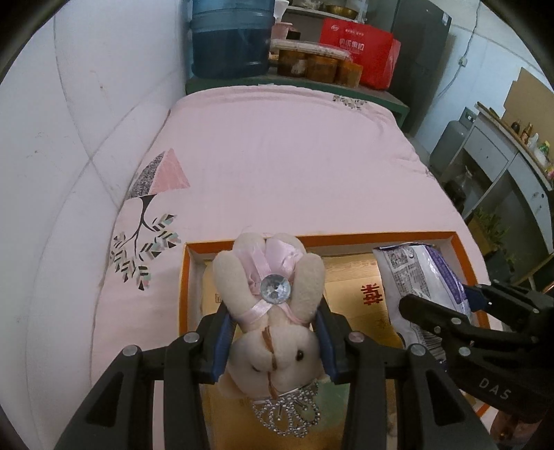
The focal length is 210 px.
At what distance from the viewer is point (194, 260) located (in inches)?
6.34

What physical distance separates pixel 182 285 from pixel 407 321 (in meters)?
0.16

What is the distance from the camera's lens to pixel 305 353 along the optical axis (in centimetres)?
8.4

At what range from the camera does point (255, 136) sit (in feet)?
0.97

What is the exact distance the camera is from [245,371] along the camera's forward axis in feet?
0.26

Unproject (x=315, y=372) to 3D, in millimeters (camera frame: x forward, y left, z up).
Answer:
(84, -19, -60)

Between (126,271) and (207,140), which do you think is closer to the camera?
(126,271)

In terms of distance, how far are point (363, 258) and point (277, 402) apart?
0.16m

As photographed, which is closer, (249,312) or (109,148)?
(249,312)

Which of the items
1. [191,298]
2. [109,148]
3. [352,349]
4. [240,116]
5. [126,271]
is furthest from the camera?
[240,116]

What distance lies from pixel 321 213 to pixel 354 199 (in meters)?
0.06

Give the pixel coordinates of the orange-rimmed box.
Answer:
(461, 249)

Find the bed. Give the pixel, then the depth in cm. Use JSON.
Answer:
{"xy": [277, 156], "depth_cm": 27.2}

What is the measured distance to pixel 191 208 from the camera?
0.694 ft

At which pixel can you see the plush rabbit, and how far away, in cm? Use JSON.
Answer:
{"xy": [274, 332], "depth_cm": 8.6}

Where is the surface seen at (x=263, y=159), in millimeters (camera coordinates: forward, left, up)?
(266, 14, 108)

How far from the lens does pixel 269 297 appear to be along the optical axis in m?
0.10

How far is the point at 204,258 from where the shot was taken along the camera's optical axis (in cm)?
16.6

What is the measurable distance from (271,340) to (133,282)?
0.491ft

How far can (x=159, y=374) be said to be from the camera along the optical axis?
6.0 cm
